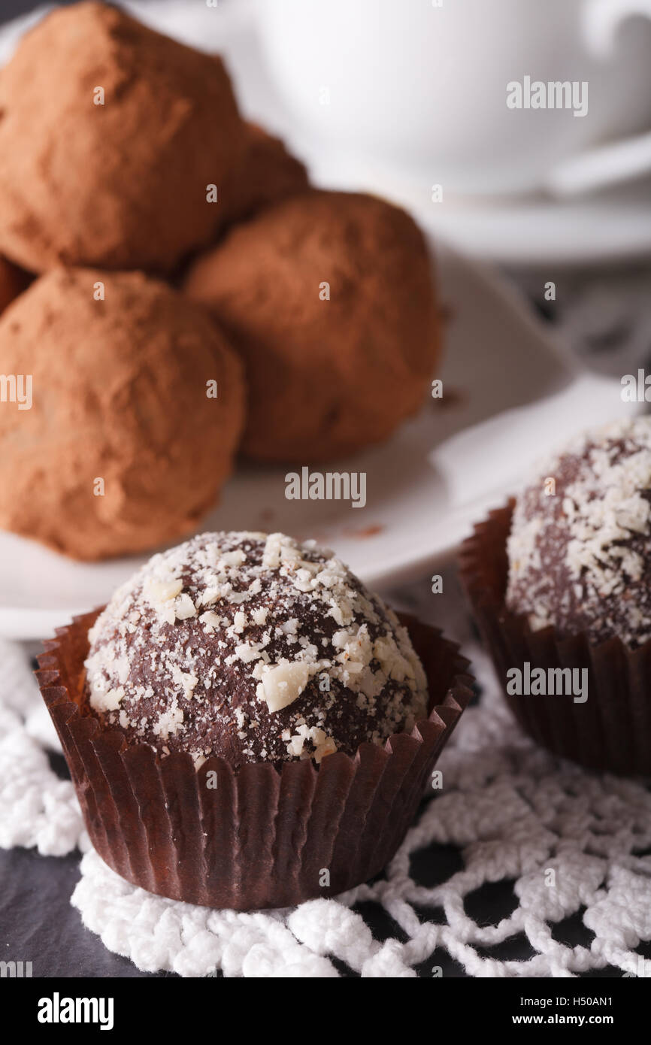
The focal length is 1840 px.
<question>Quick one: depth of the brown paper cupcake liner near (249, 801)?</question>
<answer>6.9 inches</answer>
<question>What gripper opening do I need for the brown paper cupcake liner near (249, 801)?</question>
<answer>1.3 inches</answer>
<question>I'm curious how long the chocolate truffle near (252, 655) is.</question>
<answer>1.3 inches</answer>
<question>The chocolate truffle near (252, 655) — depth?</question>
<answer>7.0 inches</answer>
